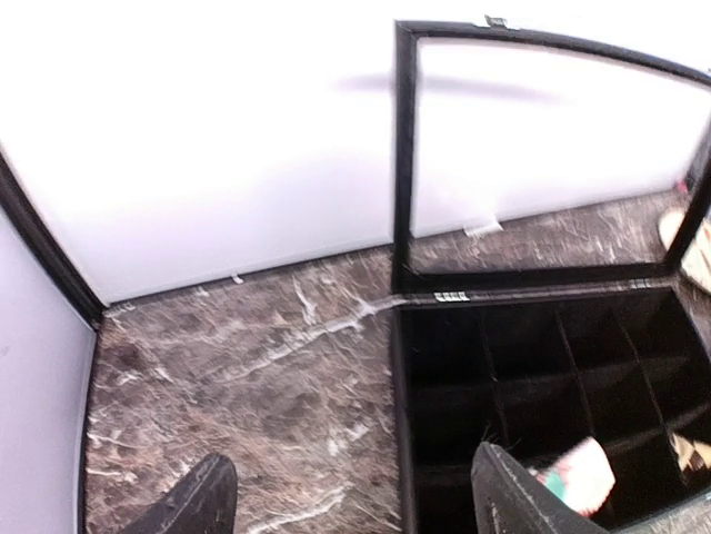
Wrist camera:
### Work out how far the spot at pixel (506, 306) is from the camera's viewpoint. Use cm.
Around 35.1 centimeters.

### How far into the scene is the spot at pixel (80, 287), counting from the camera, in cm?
It's 44.7 centimeters away.

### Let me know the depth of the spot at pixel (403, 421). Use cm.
Depth: 28.4 centimeters.

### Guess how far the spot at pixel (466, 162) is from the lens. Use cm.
Estimated at 40.3 centimeters.

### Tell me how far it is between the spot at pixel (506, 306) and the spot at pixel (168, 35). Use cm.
About 41.6 centimeters.

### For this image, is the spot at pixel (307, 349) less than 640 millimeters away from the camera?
yes

